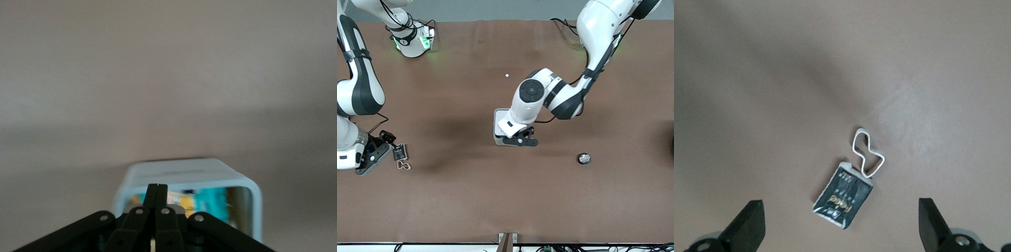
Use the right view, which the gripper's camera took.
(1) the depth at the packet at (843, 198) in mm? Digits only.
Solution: 333
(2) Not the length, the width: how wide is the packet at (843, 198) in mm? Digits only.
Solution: 52
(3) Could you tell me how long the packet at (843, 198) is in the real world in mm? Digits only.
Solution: 74
